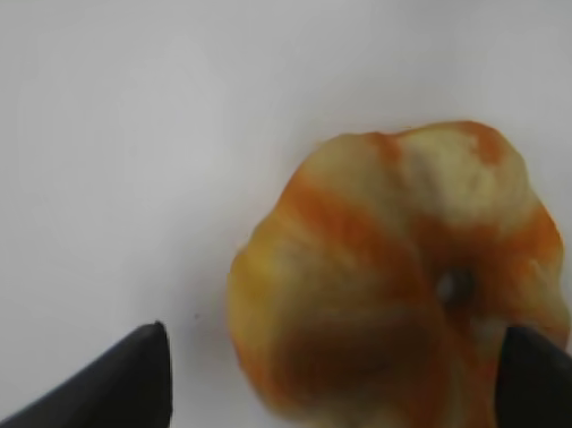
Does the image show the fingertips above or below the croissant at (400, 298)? Below.
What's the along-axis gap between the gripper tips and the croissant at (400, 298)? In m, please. ~0.019 meters.
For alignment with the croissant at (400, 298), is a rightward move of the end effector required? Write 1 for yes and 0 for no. 1
